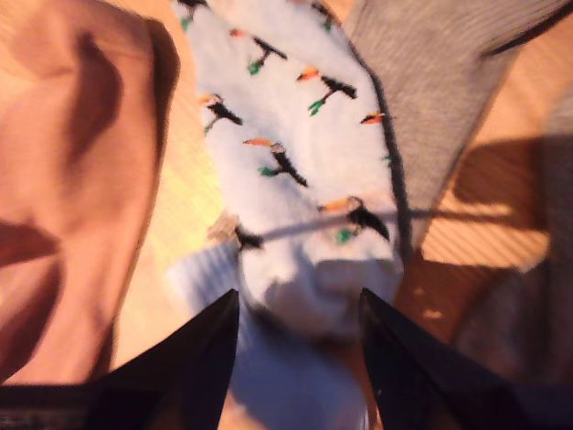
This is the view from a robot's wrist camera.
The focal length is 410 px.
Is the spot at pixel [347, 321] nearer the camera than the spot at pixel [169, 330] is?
yes
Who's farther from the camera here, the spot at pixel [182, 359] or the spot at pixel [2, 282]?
the spot at pixel [2, 282]
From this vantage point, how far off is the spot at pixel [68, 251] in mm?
roughly 214 mm
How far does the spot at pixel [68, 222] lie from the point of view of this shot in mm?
roughly 207 mm
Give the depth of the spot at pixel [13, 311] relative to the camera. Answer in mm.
roughly 217 mm
